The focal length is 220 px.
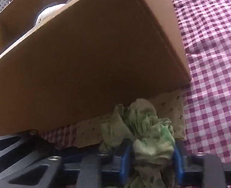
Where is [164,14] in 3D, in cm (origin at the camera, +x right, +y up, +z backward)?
(3.9, 6.5, -17.1)

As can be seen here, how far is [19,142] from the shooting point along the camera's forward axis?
16.1 cm

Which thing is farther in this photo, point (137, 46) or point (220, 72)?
point (220, 72)

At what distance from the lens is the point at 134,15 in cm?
13.2

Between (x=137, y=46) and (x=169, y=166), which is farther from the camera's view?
(x=137, y=46)

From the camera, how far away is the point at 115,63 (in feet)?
0.545

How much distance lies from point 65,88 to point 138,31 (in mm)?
85

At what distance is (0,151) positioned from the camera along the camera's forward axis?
0.150 meters

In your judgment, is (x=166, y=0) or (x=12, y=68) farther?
(x=166, y=0)

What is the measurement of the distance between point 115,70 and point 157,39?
43 mm

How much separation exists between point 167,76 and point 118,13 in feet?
0.228

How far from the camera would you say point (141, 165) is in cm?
13.1

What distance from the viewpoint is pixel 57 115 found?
230 millimetres

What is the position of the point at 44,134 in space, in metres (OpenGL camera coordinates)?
(-0.090, -0.050, -0.265)

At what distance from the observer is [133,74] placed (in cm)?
17.5

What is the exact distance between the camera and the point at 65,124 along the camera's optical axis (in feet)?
0.802

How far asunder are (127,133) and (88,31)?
0.237ft
